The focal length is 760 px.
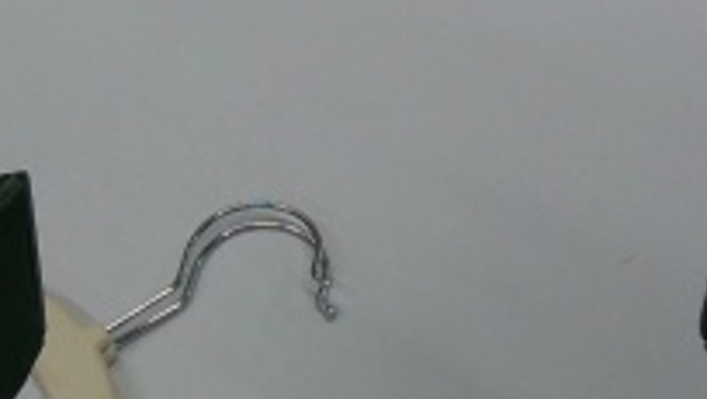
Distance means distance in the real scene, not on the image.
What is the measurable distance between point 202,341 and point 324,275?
0.148 ft

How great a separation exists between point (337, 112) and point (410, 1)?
3.27 inches

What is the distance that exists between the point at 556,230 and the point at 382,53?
0.115m

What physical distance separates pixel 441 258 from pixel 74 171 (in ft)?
0.482

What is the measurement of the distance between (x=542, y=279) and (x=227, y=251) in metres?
0.106

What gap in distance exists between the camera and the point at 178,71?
329 millimetres

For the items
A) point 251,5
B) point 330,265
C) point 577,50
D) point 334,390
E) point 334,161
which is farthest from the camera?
point 251,5

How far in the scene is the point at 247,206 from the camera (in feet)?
0.904

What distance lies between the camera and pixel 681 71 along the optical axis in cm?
31.5

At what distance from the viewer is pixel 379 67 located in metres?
0.325

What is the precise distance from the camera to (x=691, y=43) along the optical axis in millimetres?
325

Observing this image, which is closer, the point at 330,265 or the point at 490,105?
the point at 330,265

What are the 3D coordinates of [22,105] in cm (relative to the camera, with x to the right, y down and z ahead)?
(-14.5, -4.1, 31.8)

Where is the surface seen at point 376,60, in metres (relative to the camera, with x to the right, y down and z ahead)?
(0.009, -0.061, 0.328)

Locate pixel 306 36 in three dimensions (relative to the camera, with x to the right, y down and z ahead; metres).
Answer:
(-0.022, -0.075, 0.342)

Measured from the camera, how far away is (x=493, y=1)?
353 mm

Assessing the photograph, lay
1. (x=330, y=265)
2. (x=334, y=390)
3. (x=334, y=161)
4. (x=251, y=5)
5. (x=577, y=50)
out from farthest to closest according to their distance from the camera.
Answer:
(x=251, y=5) → (x=577, y=50) → (x=334, y=161) → (x=330, y=265) → (x=334, y=390)

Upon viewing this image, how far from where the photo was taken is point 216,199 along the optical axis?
0.279 metres

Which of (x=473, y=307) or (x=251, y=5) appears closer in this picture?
(x=473, y=307)

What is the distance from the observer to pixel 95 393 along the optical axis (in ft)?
0.736

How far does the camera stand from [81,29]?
35.3 cm

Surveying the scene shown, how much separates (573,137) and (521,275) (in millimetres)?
69
